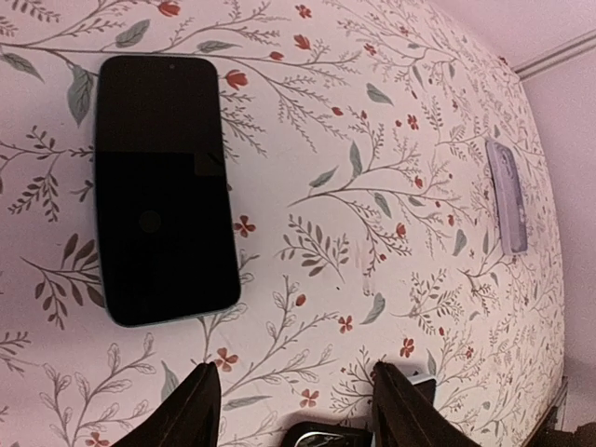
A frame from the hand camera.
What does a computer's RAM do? RAM temporarily holds the data and programs a computer is currently using.
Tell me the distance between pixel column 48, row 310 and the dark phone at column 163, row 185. about 87 millimetres
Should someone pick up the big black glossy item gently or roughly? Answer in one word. Gently
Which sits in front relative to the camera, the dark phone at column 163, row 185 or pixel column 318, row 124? the dark phone at column 163, row 185
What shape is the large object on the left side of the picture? It is a rectangle with rounded corners.
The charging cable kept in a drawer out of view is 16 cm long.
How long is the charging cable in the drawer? The charging cable is 16 cm long.
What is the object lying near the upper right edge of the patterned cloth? It is a slim, pale purplish-grey rectangular object, possibly a phone or a case.
